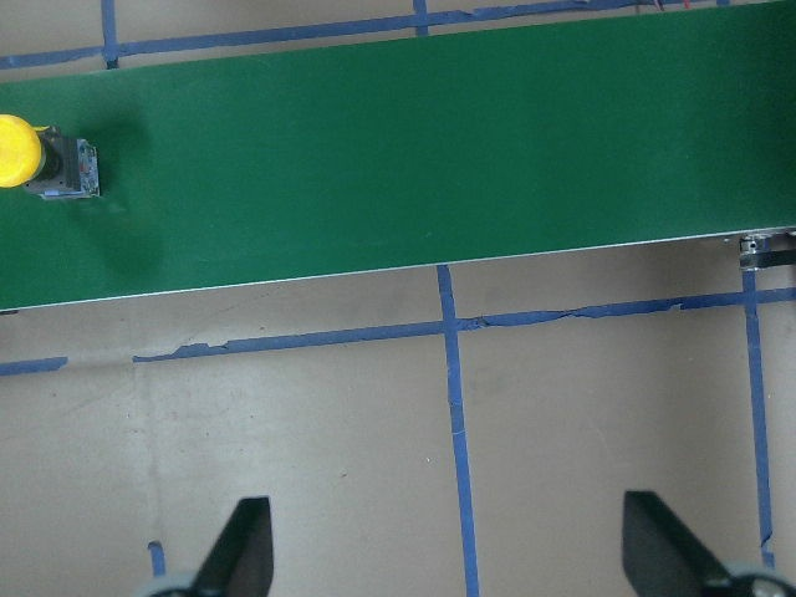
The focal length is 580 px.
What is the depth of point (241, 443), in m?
0.457
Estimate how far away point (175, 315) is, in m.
0.453
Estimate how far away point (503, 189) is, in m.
0.380
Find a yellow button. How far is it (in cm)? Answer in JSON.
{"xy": [19, 153], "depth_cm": 30.8}
